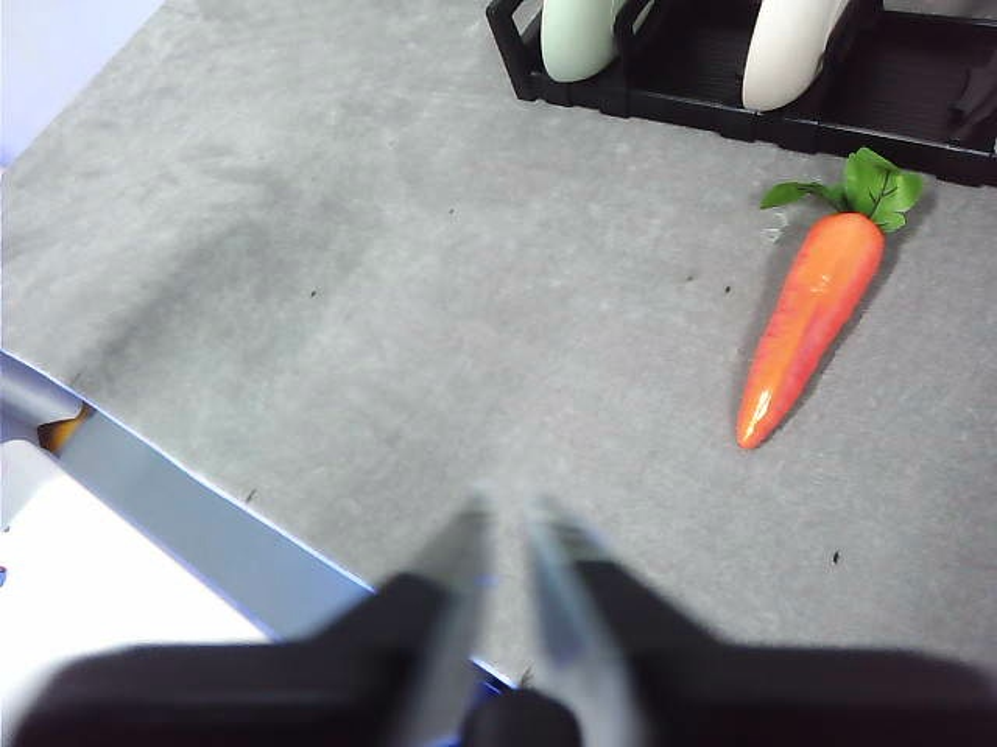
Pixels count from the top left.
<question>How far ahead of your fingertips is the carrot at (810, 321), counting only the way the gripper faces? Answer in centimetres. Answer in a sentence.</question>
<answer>The forward distance from the fingertips along the gripper's axis to the carrot at (810, 321) is 23.7 cm.</answer>
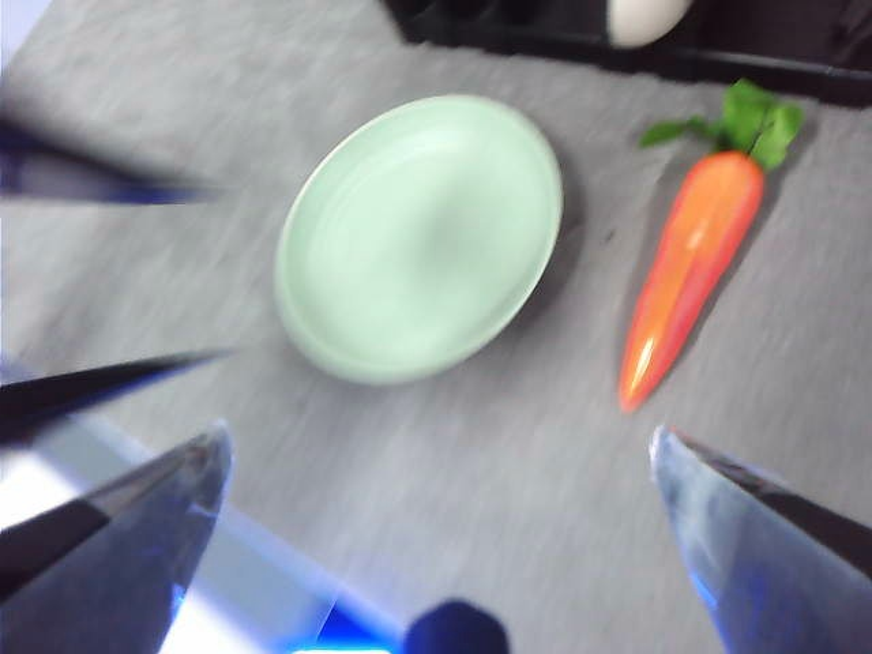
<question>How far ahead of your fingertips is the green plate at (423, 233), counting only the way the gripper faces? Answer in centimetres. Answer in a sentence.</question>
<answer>The forward distance from the fingertips along the gripper's axis to the green plate at (423, 233) is 30.3 cm.</answer>
